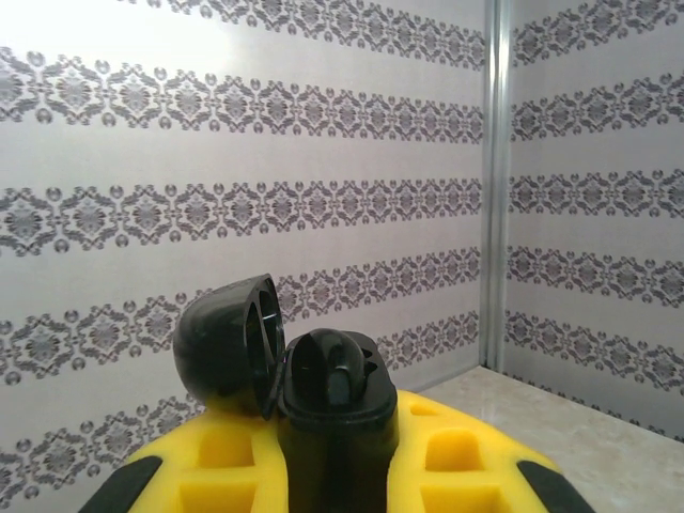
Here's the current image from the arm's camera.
Query: What depth does the camera see the point at (322, 260) at (cm)?
Result: about 64.4 cm
Query: At what distance from the camera does the black case @ (333, 390) appear (cm)?
Result: about 6.9 cm
Query: Is distance camera to the point at (61, 102) smaller than 30 cm? (yes/no)
Result: no
Query: From the camera, how far is the point at (268, 293) (cm)?
Result: about 9.3 cm
Query: In this photo, does the point at (20, 173) lie less than 21 cm from the point the shot was taken from? (yes/no)
Result: no
Query: If I drew a straight line from the black case @ (333, 390) to the point at (601, 491), how long would it be (cm)?
Result: about 58.0 cm
Query: closer to camera: the point at (324, 91) or the point at (601, 491)?
Result: the point at (601, 491)
Query: what depth is the point at (618, 472) at
Use cm.
Result: about 51.6 cm
